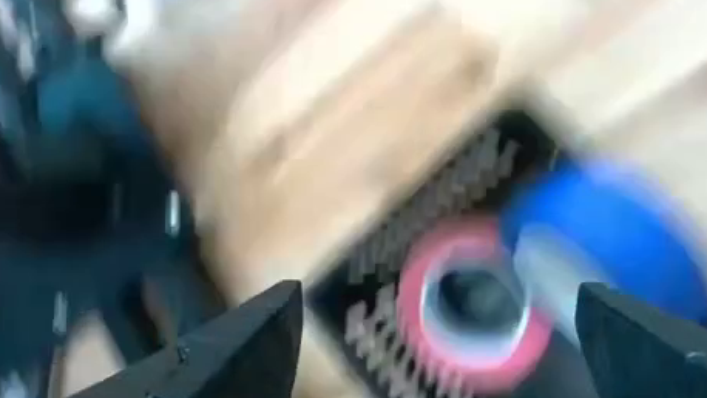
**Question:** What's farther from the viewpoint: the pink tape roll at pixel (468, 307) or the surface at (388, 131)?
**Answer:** the surface at (388, 131)

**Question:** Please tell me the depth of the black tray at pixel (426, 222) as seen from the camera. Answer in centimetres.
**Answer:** 20.3cm

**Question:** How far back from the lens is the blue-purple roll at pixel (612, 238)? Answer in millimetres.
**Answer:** 134mm

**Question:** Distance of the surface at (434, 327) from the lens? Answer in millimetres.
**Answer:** 203mm

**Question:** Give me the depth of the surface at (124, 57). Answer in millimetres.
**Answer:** 303mm

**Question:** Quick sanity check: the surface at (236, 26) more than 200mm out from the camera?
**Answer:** yep

